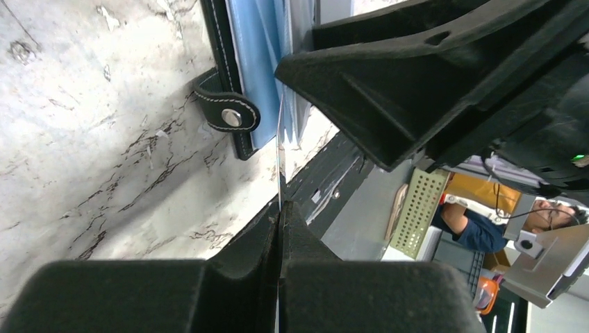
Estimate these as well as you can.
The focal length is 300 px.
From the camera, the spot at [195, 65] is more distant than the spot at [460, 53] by 3.4 centimetres.
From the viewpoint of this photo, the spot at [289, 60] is 14.7 centimetres away.
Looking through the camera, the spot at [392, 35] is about 16.6 centimetres away.
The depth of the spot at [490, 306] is 226.0 centimetres.
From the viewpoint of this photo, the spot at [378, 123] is 15.0 centimetres away.
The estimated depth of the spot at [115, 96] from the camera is 11.8 centimetres.
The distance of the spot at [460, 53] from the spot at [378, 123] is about 4.8 centimetres.
